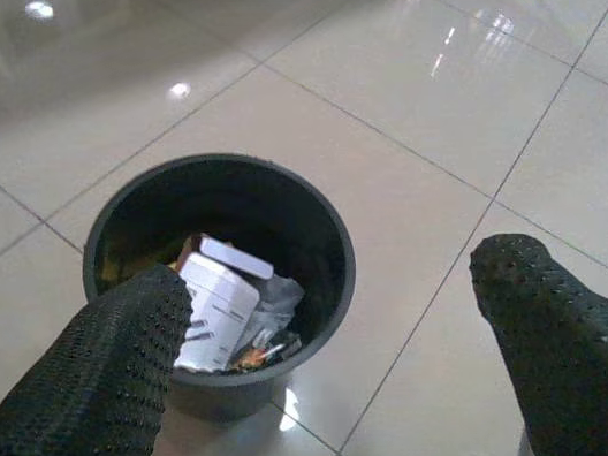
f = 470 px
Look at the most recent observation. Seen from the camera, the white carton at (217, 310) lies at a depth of 19.7 inches.
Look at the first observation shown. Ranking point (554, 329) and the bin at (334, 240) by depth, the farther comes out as the bin at (334, 240).
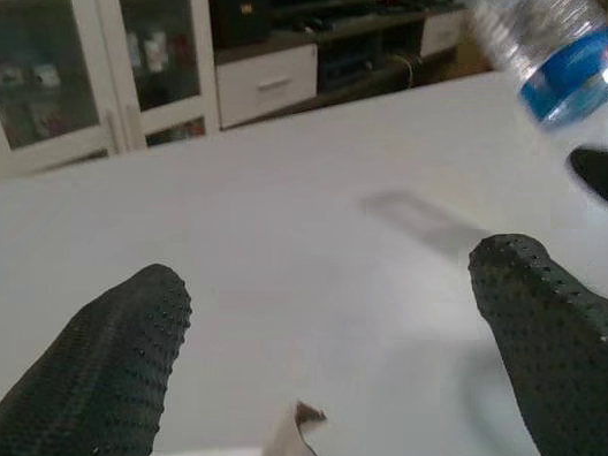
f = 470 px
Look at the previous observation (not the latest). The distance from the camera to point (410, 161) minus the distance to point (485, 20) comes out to -11.4 inches.
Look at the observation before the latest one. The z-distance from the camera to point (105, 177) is 29.2 inches.
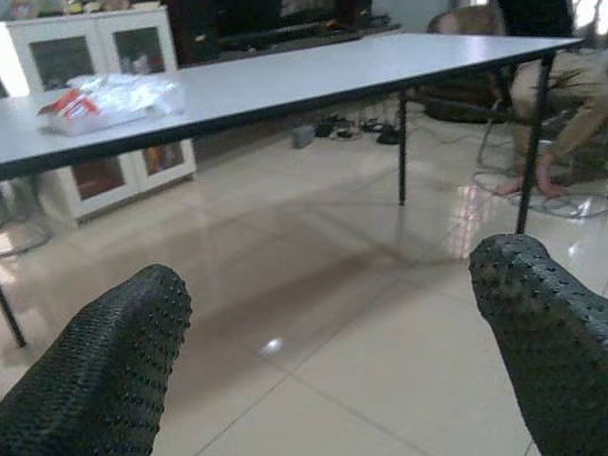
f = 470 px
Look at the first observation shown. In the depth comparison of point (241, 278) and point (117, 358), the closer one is point (117, 358).
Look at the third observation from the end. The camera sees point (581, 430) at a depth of 2.6 inches.
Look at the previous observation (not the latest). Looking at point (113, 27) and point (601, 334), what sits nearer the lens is point (601, 334).
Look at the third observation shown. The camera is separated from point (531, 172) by 58.6 inches.
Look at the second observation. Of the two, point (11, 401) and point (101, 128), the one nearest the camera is point (11, 401).
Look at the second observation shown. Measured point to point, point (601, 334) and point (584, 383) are 0.3 inches apart.
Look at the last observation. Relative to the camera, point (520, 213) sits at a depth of 60.3 inches.
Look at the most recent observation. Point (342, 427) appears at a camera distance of 39.9 inches.
